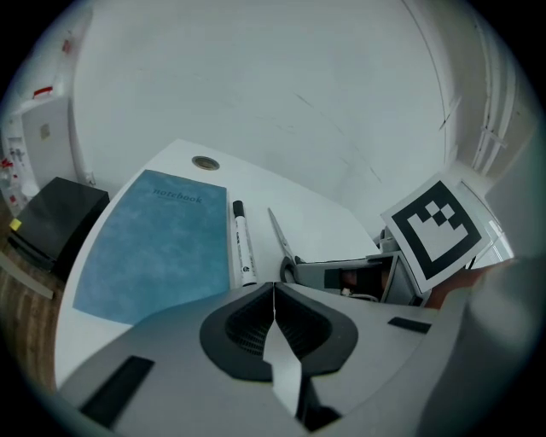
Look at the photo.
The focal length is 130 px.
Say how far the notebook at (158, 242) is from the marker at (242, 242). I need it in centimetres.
10.3

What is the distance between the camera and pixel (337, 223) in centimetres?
44.1

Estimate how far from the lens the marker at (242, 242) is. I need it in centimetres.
17.5

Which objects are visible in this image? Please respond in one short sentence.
The image shows a blue notebook, a white marker with a black cap, scissors, an open box, a card with a black-and-white square pattern, and a gripper.

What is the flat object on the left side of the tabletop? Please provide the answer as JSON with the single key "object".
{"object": "blue notebook"}

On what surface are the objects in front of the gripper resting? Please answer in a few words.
A white tabletop.

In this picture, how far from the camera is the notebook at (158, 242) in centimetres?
10.6

